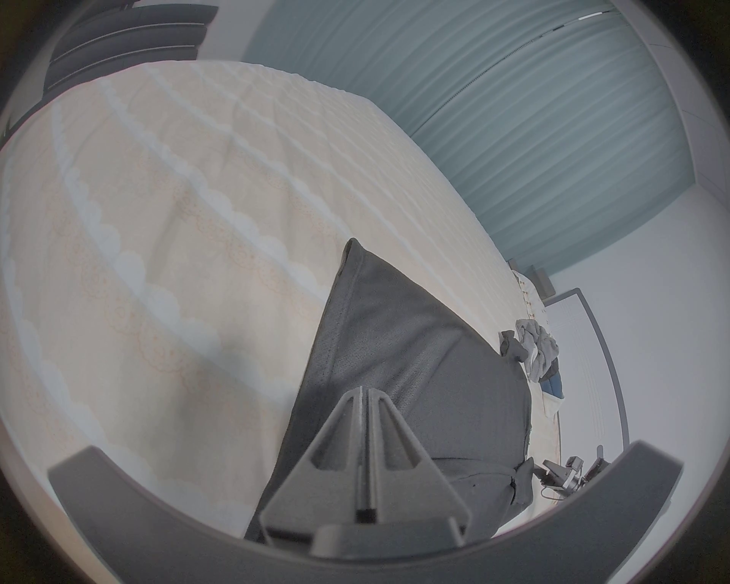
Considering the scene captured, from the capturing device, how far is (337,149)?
10.50 inches

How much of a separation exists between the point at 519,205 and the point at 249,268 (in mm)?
1813

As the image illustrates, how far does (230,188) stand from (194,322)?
4.23 inches

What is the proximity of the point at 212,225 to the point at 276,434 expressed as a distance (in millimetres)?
136

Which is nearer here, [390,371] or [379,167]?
[390,371]

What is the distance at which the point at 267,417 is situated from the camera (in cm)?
9.1

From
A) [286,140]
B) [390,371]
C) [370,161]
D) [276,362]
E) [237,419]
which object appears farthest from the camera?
[370,161]

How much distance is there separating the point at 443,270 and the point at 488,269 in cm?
40.5

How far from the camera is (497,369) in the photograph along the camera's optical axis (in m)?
0.300

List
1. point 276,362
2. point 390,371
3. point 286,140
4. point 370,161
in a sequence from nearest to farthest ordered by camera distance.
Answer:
point 276,362 < point 390,371 < point 286,140 < point 370,161

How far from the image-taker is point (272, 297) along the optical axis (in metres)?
0.122

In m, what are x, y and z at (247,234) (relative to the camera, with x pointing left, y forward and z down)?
(0.082, 0.125, -0.041)

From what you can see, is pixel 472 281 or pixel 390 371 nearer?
pixel 390 371

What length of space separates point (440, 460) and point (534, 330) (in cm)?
71.0

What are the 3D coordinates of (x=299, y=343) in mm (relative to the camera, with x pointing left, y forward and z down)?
(41, 122, 33)

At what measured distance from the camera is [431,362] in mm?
190

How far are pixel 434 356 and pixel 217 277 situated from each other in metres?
0.202

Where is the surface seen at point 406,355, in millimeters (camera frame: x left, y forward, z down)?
(-40, 173, 58)

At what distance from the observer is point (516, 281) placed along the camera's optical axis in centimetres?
120.3

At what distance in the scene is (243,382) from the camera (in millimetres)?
91

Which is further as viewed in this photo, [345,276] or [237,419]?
[345,276]

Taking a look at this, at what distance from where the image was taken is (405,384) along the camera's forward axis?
0.157 meters

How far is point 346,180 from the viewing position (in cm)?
24.1
